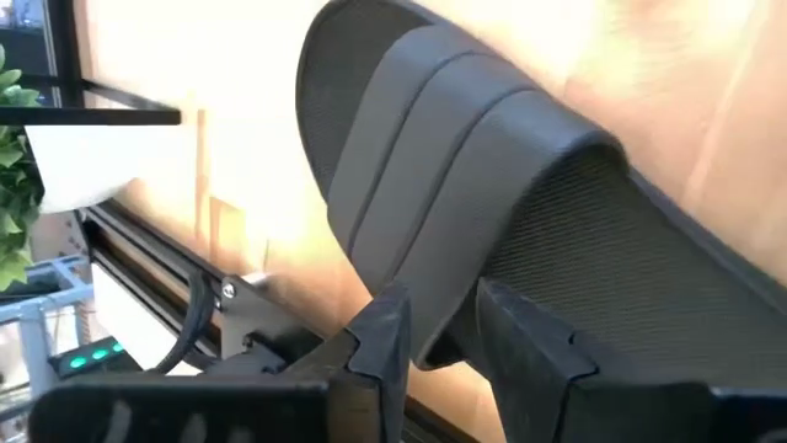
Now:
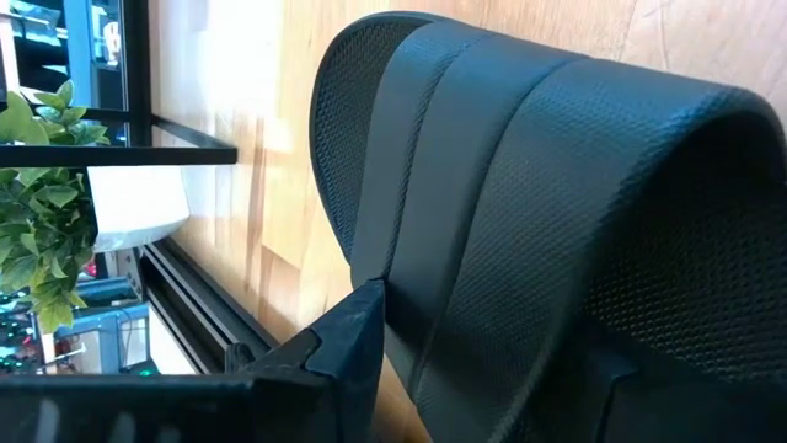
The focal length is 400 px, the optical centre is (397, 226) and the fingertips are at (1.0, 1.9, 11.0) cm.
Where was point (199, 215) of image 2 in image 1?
[144, 176]
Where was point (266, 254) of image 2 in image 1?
[214, 203]
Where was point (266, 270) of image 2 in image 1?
[214, 217]
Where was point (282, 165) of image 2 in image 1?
[225, 126]
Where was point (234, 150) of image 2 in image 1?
[177, 112]
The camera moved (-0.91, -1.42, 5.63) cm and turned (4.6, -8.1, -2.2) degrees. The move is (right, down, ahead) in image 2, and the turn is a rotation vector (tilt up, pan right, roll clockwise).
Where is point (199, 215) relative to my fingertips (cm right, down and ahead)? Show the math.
In image 1: (144, 176)
Lens distortion: small, but the shift is too small to rely on once the turn is undone
Depth by eye ≈ 31.3 cm
Right of the camera = (x − centre x) × depth / focal length = (199 − 397) × 31.3 / 400 = -15.5 cm
Down from the camera = (y − centre y) × depth / focal length = (215 − 226) × 31.3 / 400 = -0.9 cm
From the fingertips = (right, down, depth) − fingertips = (-15.5, -0.9, 31.3) − (1.0, 1.9, 11.0) = (-16.5, -2.8, 20.3) cm
Between the fingers? no
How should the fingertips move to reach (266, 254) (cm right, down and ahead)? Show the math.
In image 1: (214, 203)
Lens distortion: small
Corrected for the turn = (214, 203) rotated by (-4.6, 8.1, 2.2) degrees = (279, 230)
Disparity in y = 230 − 254 = -24 px
Pixels from centre = 230 − 226 = 4 px
Depth = (focal length × move down − pixels from centre × move ahead) / disparity = (400 × (-1.42) − 4 × 5.63) / (-24) = (-568 − 22.52) / (-24) = -590.52 / (-24) = 24.6 cm
Right of the camera = (x − centre x) × depth / focal length = (266 − 397) × 24.6 / 400 = -8.1 cm
Down from the camera = (y − centre y) × depth / focal length = (254 − 226) × 24.6 / 400 = 1.7 cm
From the fingertips = (right, down, depth) − fingertips = (-8.1, 1.7, 24.6) − (1.0, 1.9, 11.0) = (-9.1, -0.2, 13.6) cm
Between the fingers? no
